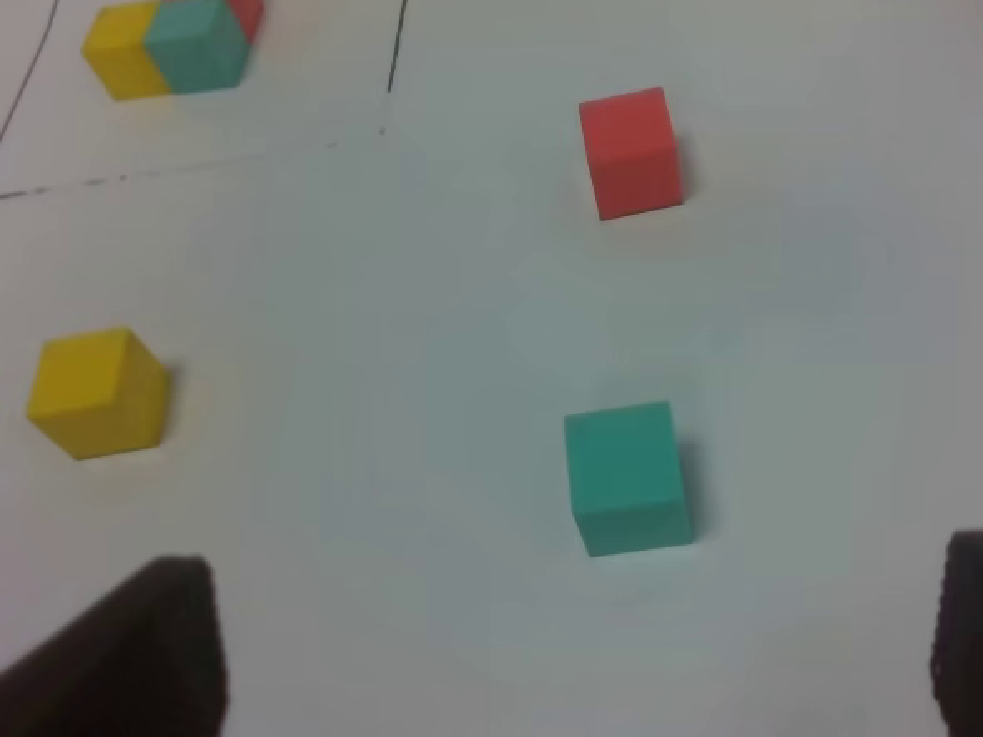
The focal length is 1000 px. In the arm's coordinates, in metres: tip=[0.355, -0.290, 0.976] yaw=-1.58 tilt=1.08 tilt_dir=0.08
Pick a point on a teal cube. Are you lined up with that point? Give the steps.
Teal cube: at (626, 479)
Where the gripper would land, going straight down: below the image
Gap right in the image ≈ -0.003 m
Gap up in the image ≈ 0.130 m
Image right, in the arm's axes = (cos(yaw), sin(yaw)) = (cos(-1.58), sin(-1.58)) = (-0.009, -1.000)
Image up, in the arm's axes = (-sin(yaw), cos(yaw)) = (1.000, -0.009)
Move = gap right · image right + gap up · image up = -0.003 · (-0.009, -1.000) + 0.130 · (1.000, -0.009) = (0.130, 0.002) m
Target = tip + move = (0.355, -0.290) + (0.130, 0.002) = (0.485, -0.288) m
Distance to move = √(0.130² + 0.002²) = 0.130 m
Lined up (within 0.02 m)? 0.130 ≥ 0.02, so no
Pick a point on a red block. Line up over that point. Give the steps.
Red block: at (629, 142)
Where the gripper would land, going straight down: below the image
Gap right in the image ≈ 0.010 m
Gap up in the image ≈ 0.300 m
Image right, in the arm's axes = (cos(yaw), sin(yaw)) = (cos(-1.58), sin(-1.58)) = (-0.009, -1.000)
Image up, in the arm's axes = (-sin(yaw), cos(yaw)) = (1.000, -0.009)
Move = gap right · image right + gap up · image up = 0.010 · (-0.009, -1.000) + 0.300 · (1.000, -0.009) = (0.300, -0.013) m
Target = tip + move = (0.355, -0.290) + (0.300, -0.013) = (0.655, -0.303) m
Distance to move = √(0.300² + (-0.013)²) = 0.300 m
Already lined up (within 0.02 m)? 0.300 ≥ 0.02, so no
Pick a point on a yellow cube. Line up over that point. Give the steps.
Yellow cube: at (102, 388)
Where the gripper would land, going straight down: below the image
Gap right in the image ≈ -0.214 m
Gap up in the image ≈ 0.194 m
Image right, in the arm's axes = (cos(yaw), sin(yaw)) = (cos(-1.58), sin(-1.58)) = (-0.009, -1.000)
Image up, in the arm's axes = (-sin(yaw), cos(yaw)) = (1.000, -0.009)
Move = gap right · image right + gap up · image up = -0.214 · (-0.009, -1.000) + 0.194 · (1.000, -0.009) = (0.196, 0.212) m
Target = tip + move = (0.355, -0.290) + (0.196, 0.212) = (0.551, -0.078) m
Distance to move = √(0.196² + 0.212²) = 0.289 m
Already lined up (within 0.02 m)? 0.289 ≥ 0.02, so no
